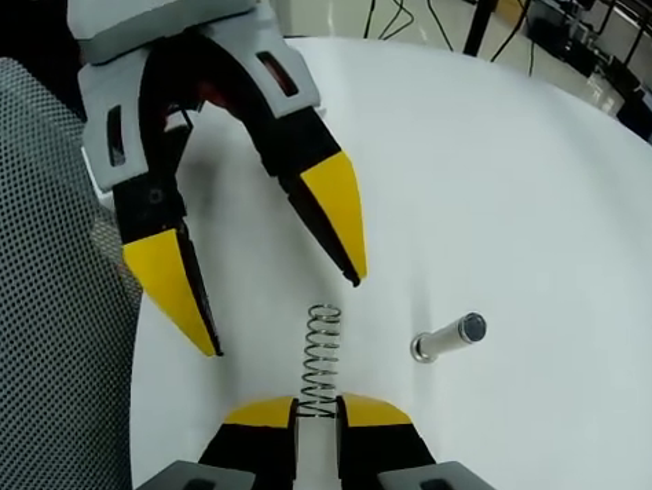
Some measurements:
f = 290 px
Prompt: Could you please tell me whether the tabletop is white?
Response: Yes, the tabletop is white.

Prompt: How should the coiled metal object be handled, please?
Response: Grip it gently without crushing it.

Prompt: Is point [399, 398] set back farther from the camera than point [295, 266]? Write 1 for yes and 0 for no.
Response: 0

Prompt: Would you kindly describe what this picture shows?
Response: Two robot grippers with yellow-tipped fingers are over a white table, with a metal spring at the lower gripper's fingertips and a small metallic cylindrical object standing to the right.

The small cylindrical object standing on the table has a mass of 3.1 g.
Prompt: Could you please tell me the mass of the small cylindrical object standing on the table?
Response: Its mass is 3.1 g.

